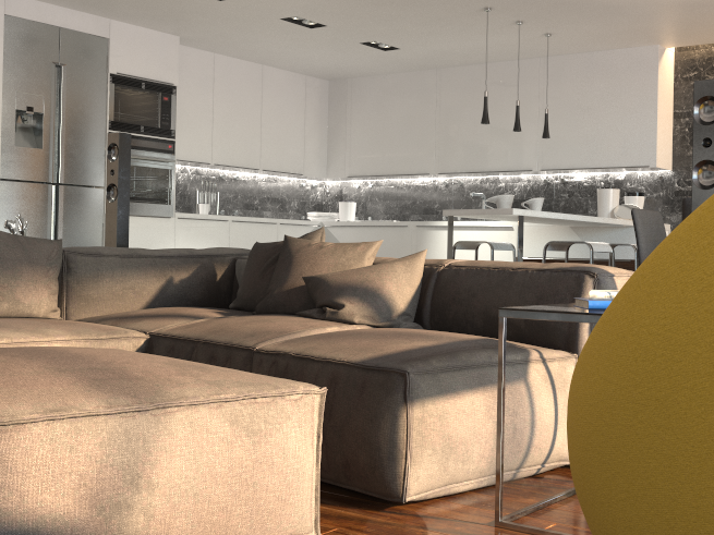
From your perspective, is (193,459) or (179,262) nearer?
(193,459)

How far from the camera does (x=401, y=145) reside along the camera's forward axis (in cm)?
954

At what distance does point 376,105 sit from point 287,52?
129cm

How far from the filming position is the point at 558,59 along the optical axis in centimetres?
841

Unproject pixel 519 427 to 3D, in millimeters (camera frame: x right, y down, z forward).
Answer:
(487, 481, 2855)

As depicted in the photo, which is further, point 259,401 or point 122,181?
point 122,181

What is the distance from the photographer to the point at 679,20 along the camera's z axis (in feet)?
22.9

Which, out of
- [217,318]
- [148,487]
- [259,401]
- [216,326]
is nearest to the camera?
[148,487]

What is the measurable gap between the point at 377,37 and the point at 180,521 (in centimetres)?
650

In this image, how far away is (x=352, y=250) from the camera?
3876 mm

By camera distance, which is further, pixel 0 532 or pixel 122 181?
pixel 122 181

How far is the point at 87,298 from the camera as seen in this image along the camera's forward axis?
13.8ft

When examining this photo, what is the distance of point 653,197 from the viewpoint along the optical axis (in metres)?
8.17

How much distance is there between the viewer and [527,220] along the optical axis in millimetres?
6982

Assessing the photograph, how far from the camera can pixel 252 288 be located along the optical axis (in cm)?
417

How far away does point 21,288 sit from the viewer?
12.3 ft

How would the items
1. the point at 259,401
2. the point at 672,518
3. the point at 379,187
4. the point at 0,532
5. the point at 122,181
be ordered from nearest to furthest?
the point at 672,518, the point at 0,532, the point at 259,401, the point at 122,181, the point at 379,187

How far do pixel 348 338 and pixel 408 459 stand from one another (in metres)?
0.55

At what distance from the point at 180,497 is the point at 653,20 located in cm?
610

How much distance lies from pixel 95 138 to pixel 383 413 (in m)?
5.71

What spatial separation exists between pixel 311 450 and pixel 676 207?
6.55 m

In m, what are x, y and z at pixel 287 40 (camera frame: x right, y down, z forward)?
(-0.59, -1.95, 8.29)

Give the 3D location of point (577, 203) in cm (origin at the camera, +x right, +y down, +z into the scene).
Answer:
(202, -59, 865)
